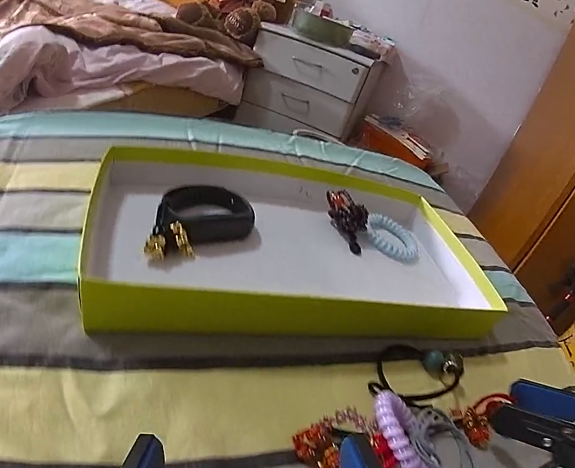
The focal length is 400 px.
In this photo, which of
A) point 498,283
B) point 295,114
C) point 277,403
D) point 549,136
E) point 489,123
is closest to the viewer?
point 277,403

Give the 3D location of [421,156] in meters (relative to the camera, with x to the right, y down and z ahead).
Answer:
(0.525, -0.326, 1.486)

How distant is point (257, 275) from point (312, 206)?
11.3 centimetres

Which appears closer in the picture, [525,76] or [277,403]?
[277,403]

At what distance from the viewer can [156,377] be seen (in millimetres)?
161

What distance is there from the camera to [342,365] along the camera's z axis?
0.205 metres

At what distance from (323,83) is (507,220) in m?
0.729

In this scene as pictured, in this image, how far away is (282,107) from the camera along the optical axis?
4.406 ft

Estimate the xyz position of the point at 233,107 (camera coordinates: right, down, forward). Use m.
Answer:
(-0.183, -0.465, 1.374)

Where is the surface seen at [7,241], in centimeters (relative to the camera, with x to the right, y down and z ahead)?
(-16.8, -0.6, 19.7)

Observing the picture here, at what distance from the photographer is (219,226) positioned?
0.802 ft

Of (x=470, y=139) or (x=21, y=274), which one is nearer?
(x=21, y=274)

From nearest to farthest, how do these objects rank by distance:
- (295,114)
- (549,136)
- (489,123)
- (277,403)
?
(277,403) → (549,136) → (295,114) → (489,123)

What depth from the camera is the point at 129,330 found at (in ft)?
0.572

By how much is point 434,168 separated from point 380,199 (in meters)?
1.379

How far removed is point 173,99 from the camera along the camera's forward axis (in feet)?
3.452

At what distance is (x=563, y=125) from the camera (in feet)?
3.193

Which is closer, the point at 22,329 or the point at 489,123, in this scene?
the point at 22,329

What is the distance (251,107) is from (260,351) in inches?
50.99

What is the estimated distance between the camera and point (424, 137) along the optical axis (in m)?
1.635

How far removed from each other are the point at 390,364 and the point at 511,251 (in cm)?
95.9

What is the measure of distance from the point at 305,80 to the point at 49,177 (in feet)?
3.735

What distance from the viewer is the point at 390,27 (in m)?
1.498
